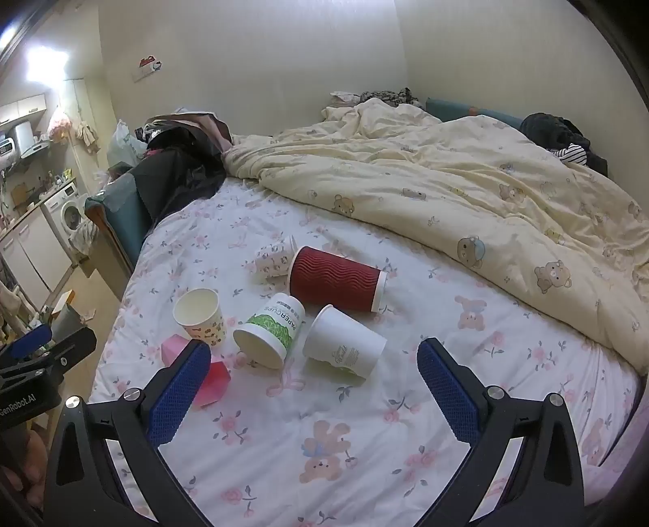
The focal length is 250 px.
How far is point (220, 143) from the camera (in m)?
1.075
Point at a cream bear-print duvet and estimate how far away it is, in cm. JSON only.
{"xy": [446, 182], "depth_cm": 48.7}
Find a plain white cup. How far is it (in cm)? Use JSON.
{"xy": [343, 343], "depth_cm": 25.4}
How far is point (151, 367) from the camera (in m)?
0.302
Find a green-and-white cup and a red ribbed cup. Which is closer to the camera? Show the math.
Green-and-white cup: pixel (269, 330), depth ≈ 27.2 cm
Red ribbed cup: pixel (336, 279), depth ≈ 32.7 cm
Compare the depths: 27.2 < 32.7
Closer: green-and-white cup
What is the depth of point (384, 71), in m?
1.226
